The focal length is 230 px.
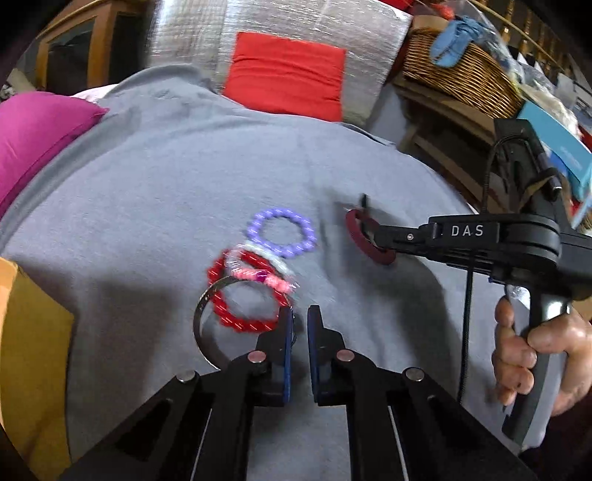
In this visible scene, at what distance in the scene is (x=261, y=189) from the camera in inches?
9.16

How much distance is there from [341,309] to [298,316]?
33 mm

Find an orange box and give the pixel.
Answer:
(30, 355)

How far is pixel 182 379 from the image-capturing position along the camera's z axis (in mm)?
61

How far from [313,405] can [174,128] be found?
41.5 cm

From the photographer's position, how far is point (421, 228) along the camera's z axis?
145 millimetres

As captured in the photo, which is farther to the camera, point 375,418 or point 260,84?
point 260,84

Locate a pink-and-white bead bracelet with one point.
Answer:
[270, 278]

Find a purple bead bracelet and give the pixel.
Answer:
(281,237)

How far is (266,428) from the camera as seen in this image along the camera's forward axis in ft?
0.32

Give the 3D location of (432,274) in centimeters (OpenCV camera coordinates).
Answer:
(14.9, 2.3, 21.5)

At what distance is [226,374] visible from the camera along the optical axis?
6.9 centimetres

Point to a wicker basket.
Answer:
[459,74]

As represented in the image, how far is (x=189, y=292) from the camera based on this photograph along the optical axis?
14.2cm

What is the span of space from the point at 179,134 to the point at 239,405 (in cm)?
37.6

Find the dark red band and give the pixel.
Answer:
(365, 241)

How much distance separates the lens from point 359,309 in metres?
0.16

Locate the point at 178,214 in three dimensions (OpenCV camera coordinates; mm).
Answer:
(-105, -35, 183)

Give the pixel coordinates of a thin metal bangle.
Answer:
[202, 326]

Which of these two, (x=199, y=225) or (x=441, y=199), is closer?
(x=199, y=225)

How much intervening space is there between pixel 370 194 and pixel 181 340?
0.28 metres

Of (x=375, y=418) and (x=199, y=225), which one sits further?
(x=199, y=225)

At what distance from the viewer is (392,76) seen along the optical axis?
27.17 inches
